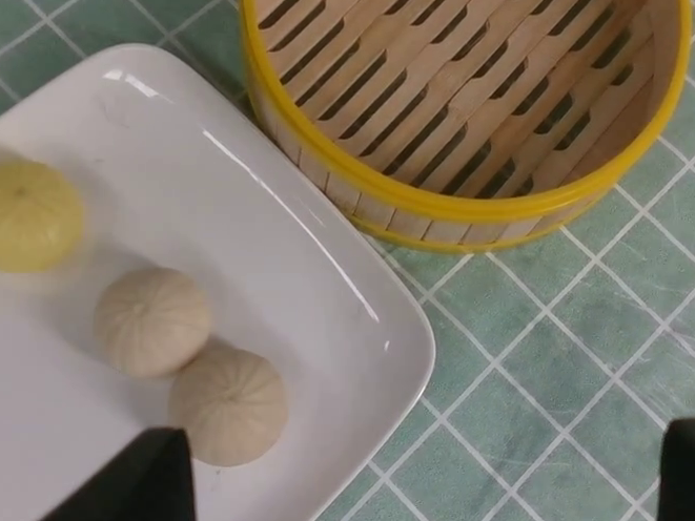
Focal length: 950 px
At what distance from the camera does point (666,2) appear (cm)? Round it. Reply in plain English.

Point (666,2) has a depth from the camera of 48 cm.

At what distance from the camera does point (257,48) appear (cm)? Round it. Reply in plain English.

Point (257,48) has a depth from the camera of 44 cm.

At what distance from the camera does point (207,494) appear (cm)? Round it. Reply in plain English.

Point (207,494) has a depth from the camera of 44 cm.

At what distance from the camera does point (271,470) appear (cm)? Round it. Reply in plain English.

Point (271,470) has a depth from the camera of 45 cm.

At what distance from the camera does point (252,49) appear (cm)? Round it. Reply in plain English.

Point (252,49) has a depth from the camera of 45 cm.

